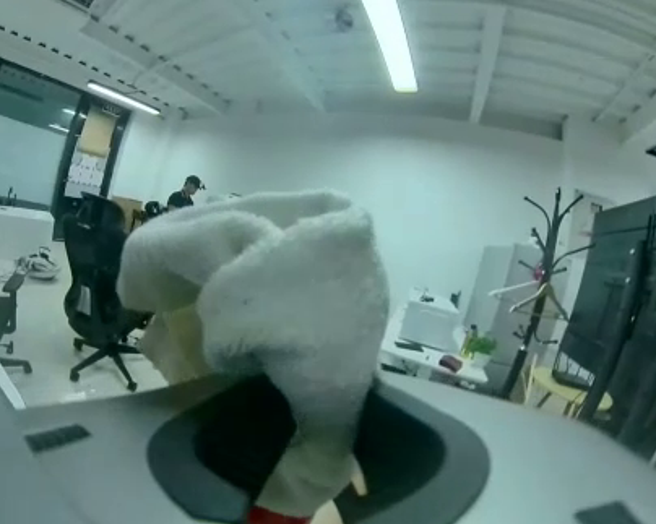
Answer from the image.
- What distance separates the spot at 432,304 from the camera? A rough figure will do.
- roughly 1.4m
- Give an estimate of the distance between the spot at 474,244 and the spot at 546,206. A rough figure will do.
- roughly 0.8m
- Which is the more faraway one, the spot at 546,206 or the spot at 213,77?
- the spot at 213,77
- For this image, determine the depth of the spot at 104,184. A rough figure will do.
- roughly 3.3m
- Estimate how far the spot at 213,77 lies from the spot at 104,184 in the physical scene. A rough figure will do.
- roughly 2.8m
